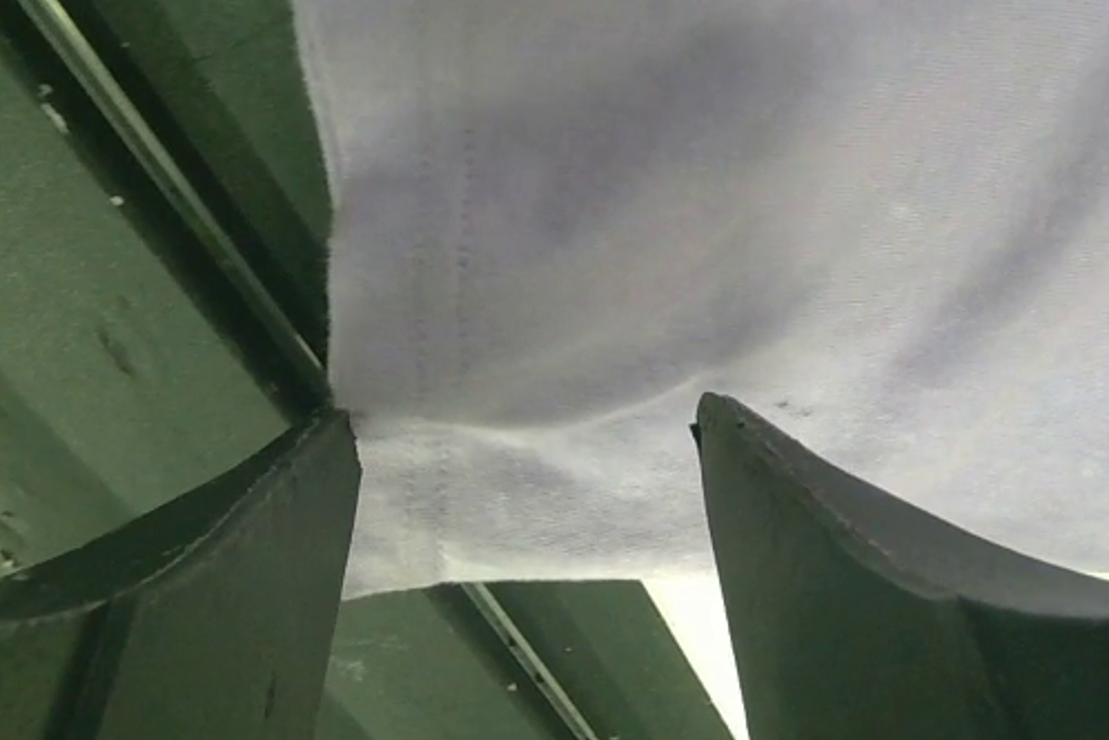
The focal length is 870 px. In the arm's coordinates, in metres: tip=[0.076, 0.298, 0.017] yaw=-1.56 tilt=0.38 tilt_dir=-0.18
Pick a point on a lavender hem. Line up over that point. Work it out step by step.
Lavender hem: at (555, 484)
Going straight down, the gripper lands at: (525, 404)
Gap right in the image ≈ 0.006 m
Gap up in the image ≈ -0.022 m
Image right, in the arm's axes = (cos(yaw), sin(yaw)) = (cos(-1.56), sin(-1.56)) = (0.011, -1.000)
Image up, in the arm's axes = (-sin(yaw), cos(yaw)) = (1.000, 0.011)
Move = gap right × image right + gap up × image up = 0.006 × (0.011, -1.000) + (-0.022) × (1.000, 0.011) = (-0.022, -0.006) m
Goal = tip + move = (0.076, 0.298) + (-0.022, -0.006) = (0.054, 0.292) m
Length of the move = √((-0.022)² + (-0.006)²) = 0.023 m
Lined up before the move (within 0.02 m)? 0.023 ≥ 0.02, so no
